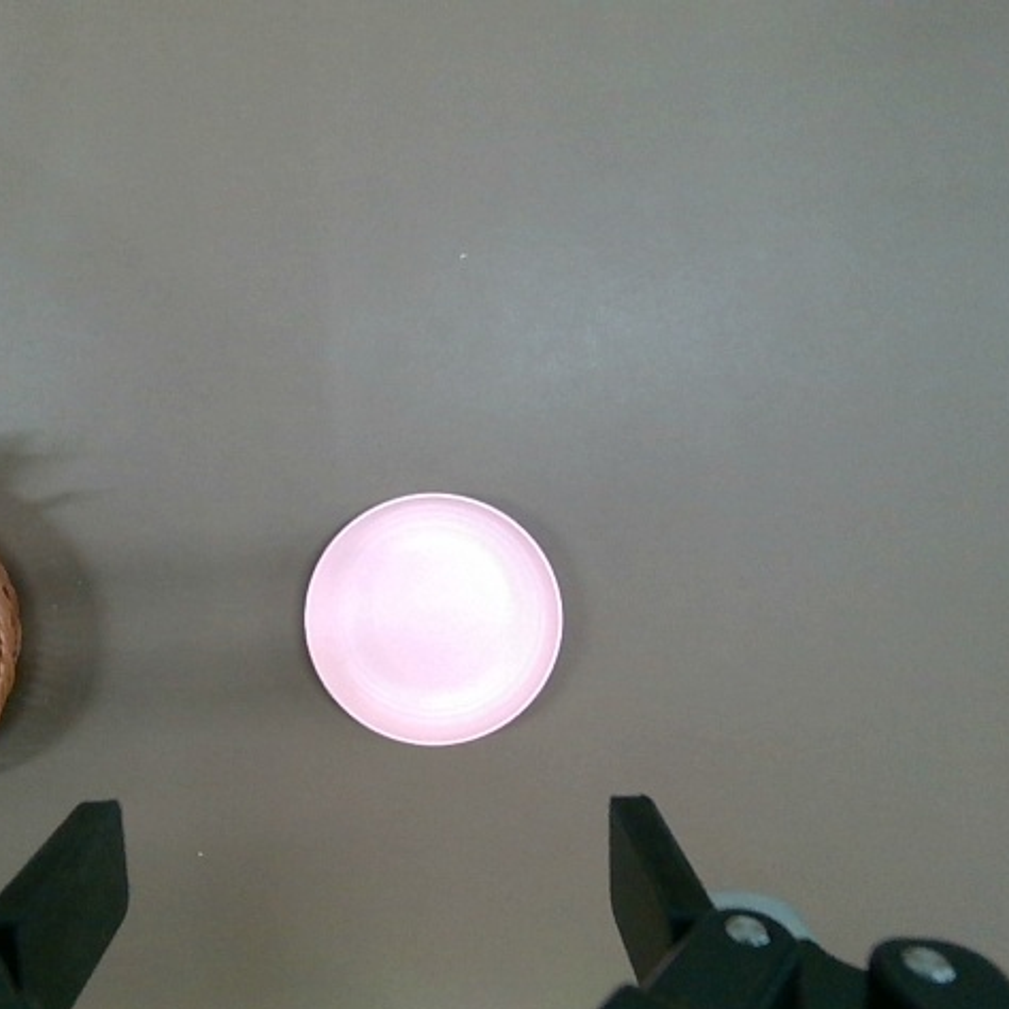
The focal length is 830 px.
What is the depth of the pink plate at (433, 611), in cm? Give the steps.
Physical size: about 19.7 cm
Edge pixels: (305, 619), (560, 619)
Apparent size = 560 - 305 = 255 px
Distance from the camera = focal length * physical size / apparent size = 830 * 19.7 / 255 = 64.1 cm
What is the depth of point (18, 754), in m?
0.674
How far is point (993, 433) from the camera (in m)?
0.625
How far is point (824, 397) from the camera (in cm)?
62.6
